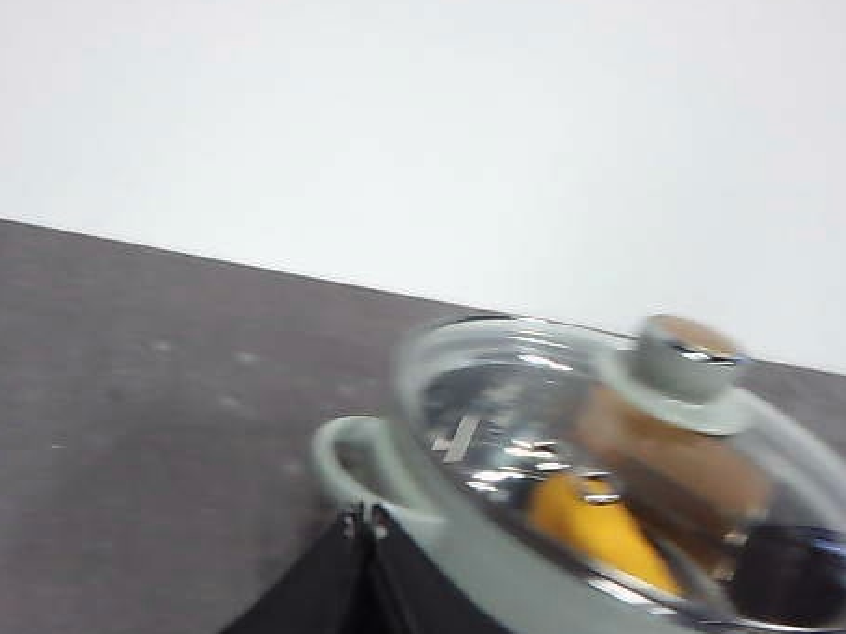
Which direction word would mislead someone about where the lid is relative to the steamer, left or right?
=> left
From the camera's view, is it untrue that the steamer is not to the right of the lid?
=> no
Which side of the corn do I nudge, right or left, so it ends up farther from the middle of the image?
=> left
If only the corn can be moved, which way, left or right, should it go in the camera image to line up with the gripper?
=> left
